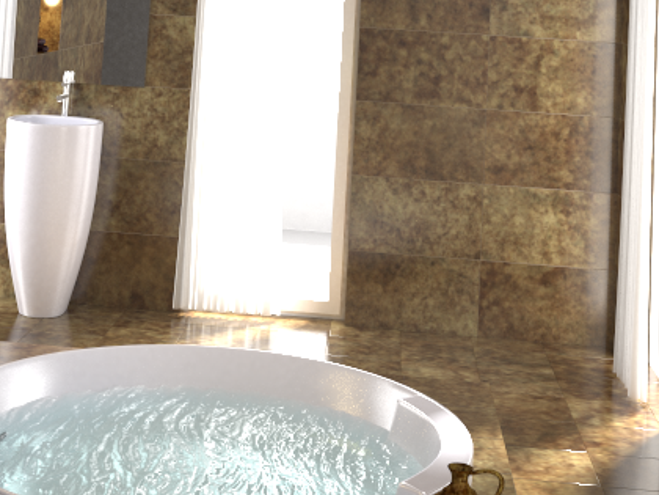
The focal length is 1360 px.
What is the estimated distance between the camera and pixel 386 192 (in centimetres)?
684

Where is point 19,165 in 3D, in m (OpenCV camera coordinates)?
(-1.45, -0.36, 6.48)

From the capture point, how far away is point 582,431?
566cm

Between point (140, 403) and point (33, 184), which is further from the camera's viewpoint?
point (33, 184)

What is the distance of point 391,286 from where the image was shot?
6.92m

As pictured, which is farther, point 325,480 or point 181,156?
point 181,156

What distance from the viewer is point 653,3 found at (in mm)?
5736

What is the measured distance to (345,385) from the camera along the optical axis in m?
5.45

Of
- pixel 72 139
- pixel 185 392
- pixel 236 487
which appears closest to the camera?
pixel 236 487

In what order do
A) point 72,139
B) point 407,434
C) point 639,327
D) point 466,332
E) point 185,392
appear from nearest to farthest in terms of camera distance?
1. point 407,434
2. point 185,392
3. point 639,327
4. point 72,139
5. point 466,332

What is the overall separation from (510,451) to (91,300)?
2.48 meters

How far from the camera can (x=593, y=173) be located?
678 cm

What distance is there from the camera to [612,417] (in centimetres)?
587

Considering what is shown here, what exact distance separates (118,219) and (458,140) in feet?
5.64

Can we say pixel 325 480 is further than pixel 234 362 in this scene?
No

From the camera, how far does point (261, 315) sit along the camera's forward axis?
6915 millimetres

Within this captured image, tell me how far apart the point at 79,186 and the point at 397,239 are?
1.56 metres

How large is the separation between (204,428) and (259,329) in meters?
1.72

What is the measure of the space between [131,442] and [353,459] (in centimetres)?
74

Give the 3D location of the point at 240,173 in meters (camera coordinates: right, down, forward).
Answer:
(-0.43, -0.35, 6.86)

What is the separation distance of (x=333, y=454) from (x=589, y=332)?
233 cm

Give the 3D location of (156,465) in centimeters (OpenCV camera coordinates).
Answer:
(-56, 66, 470)

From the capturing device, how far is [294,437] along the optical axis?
5.09 meters
